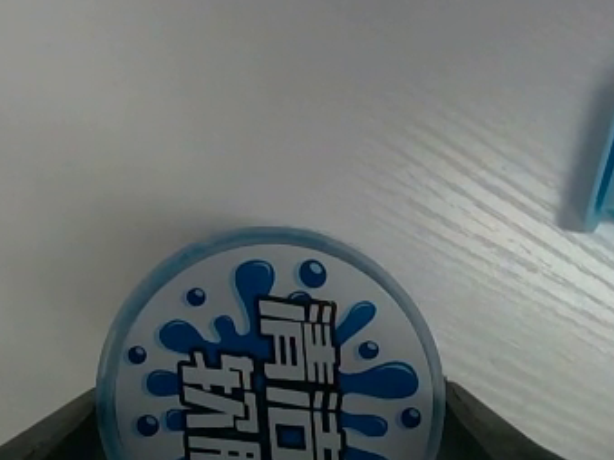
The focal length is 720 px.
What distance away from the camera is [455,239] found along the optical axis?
196mm

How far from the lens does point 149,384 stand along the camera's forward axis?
0.422 ft

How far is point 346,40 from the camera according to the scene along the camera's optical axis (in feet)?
0.649

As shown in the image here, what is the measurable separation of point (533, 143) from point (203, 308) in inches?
4.37

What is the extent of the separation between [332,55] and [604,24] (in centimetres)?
7.3

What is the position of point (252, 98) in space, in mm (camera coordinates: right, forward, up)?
(-15, 198, 35)

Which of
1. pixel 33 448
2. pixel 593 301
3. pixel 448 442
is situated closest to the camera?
pixel 33 448

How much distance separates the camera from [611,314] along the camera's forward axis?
19.5 cm

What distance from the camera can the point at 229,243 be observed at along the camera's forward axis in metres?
0.130

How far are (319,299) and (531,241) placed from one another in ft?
0.295

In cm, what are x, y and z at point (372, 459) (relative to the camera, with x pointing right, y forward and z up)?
(1.2, 12.7, -4.2)

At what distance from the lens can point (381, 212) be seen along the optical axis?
7.74 inches

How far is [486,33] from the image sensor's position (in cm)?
19.7

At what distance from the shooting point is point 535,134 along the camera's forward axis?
0.645 feet

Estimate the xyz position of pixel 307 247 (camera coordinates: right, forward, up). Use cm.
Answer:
(0.0, 12.9, -0.3)

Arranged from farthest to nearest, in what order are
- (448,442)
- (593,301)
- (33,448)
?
(593,301), (448,442), (33,448)

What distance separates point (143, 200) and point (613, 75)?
131 mm

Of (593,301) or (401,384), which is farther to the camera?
(593,301)

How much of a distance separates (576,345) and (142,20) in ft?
0.484

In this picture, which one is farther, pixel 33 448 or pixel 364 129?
pixel 364 129

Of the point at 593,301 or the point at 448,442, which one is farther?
the point at 593,301

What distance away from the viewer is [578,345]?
0.195 m

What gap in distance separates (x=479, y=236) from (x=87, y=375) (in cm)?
11.5
